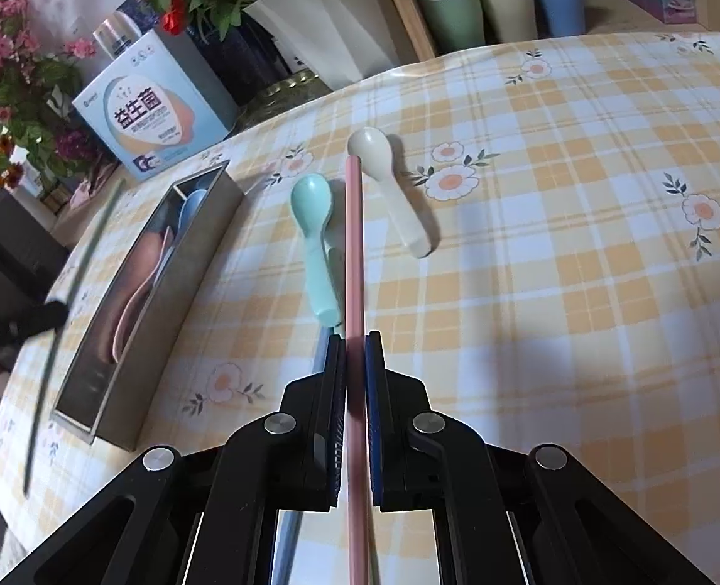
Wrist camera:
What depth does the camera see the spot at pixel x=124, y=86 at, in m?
0.510

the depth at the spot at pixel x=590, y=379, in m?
0.153

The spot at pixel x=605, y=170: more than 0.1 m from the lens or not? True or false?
True

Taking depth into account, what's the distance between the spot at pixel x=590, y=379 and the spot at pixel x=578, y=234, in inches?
3.4

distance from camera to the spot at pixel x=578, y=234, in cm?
19.6

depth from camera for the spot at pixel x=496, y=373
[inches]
7.0

